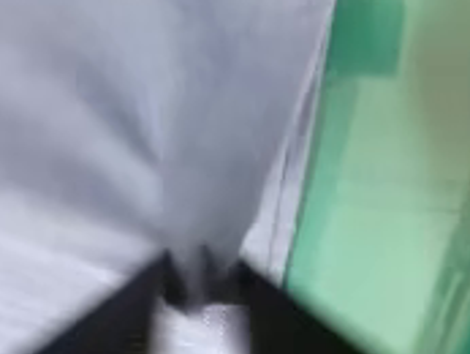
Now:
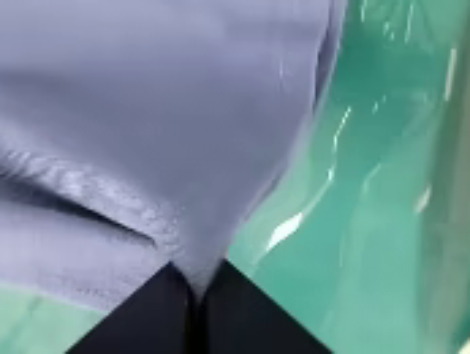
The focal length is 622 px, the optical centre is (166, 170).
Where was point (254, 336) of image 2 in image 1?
on the gripper
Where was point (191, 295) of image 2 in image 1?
on the gripper
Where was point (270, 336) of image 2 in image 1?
on the gripper
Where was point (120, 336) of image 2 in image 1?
on the gripper
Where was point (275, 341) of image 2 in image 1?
on the gripper
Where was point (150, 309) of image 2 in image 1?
on the gripper
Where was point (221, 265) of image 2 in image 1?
on the gripper
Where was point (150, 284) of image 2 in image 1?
on the gripper
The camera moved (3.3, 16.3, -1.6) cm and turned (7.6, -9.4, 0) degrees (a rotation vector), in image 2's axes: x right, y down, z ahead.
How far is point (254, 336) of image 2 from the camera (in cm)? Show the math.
In image 1: it moves with the camera, so can't triangulate
Depth ≈ 11.4 cm
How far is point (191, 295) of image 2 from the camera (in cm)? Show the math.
In image 1: it moves with the camera, so can't triangulate
Depth ≈ 14.2 cm
